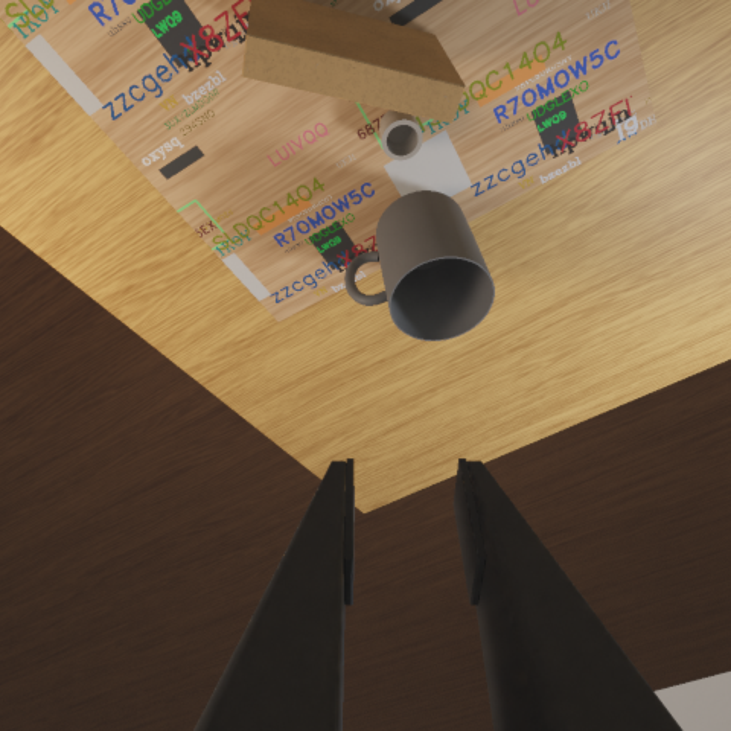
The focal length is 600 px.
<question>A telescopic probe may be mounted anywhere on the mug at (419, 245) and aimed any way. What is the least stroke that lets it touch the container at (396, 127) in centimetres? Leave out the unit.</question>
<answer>4.8</answer>
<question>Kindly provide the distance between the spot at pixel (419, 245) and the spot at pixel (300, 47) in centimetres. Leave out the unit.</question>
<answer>18.7</answer>
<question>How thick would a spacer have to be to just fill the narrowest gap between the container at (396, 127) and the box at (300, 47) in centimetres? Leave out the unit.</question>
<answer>3.3</answer>
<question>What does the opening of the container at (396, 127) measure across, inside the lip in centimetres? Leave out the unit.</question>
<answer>2.7</answer>
